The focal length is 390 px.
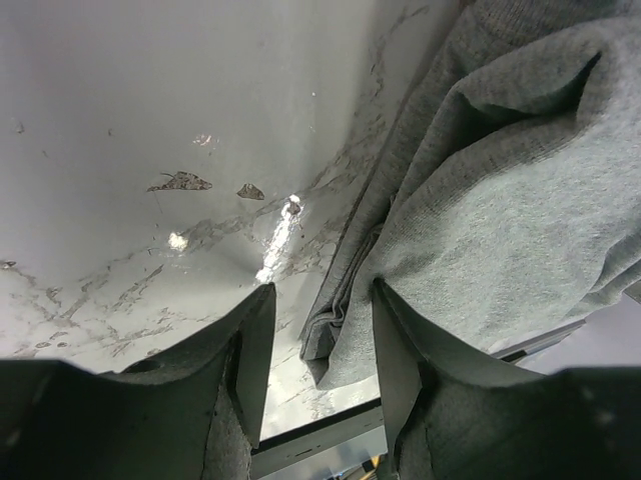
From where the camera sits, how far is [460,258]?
0.149 m

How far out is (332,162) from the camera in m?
0.121

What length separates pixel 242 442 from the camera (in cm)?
9.3

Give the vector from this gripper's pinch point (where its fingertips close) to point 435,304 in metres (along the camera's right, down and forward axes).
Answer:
(0.048, 0.008, 0.016)

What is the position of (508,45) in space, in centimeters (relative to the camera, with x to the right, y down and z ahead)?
(4.2, -4.5, 8.8)

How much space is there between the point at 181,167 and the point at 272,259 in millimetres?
57

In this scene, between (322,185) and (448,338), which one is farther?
(322,185)

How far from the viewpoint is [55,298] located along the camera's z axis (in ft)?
0.375

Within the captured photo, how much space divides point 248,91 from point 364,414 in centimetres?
45.3

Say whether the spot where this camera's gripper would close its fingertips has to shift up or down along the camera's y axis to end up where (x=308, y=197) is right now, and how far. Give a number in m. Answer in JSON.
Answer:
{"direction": "up", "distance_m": 0.033}

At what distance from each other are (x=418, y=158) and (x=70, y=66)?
0.084 meters

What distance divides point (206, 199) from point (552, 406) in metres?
0.096

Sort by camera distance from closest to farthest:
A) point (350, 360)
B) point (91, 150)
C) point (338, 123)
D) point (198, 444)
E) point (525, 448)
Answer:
point (525, 448), point (198, 444), point (91, 150), point (338, 123), point (350, 360)

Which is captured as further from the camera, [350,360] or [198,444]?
[350,360]

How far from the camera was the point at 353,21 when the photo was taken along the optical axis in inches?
3.50

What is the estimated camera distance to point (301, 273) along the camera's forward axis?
16.4 cm

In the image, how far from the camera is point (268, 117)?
0.099 metres

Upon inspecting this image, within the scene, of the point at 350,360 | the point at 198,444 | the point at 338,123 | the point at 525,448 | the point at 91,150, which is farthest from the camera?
the point at 350,360

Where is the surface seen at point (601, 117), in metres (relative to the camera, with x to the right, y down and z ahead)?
(0.054, -0.024, 0.075)

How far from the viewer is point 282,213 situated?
0.130 meters

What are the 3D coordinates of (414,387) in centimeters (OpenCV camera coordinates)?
(1.8, 2.9, 7.8)

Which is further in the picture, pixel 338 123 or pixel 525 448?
pixel 338 123

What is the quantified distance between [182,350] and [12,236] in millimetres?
52

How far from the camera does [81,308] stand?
0.122 metres

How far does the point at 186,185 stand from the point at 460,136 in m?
0.073

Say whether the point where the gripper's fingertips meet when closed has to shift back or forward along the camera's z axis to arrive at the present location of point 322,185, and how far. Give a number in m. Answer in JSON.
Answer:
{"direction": "back", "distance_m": 0.022}

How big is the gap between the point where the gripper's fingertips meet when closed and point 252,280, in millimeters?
27
